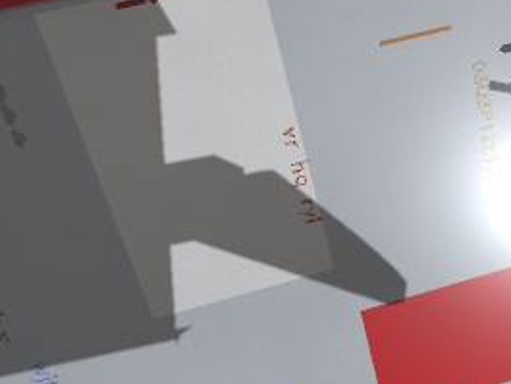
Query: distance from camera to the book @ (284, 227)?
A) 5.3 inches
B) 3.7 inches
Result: A
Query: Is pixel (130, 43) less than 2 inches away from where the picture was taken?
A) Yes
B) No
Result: B
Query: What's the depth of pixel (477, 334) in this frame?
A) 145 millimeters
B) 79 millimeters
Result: A
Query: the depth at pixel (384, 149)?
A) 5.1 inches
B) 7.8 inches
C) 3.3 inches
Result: A
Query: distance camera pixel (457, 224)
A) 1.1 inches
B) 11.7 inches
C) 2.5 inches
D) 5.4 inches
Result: D
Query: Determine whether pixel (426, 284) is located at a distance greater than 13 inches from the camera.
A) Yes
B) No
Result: B
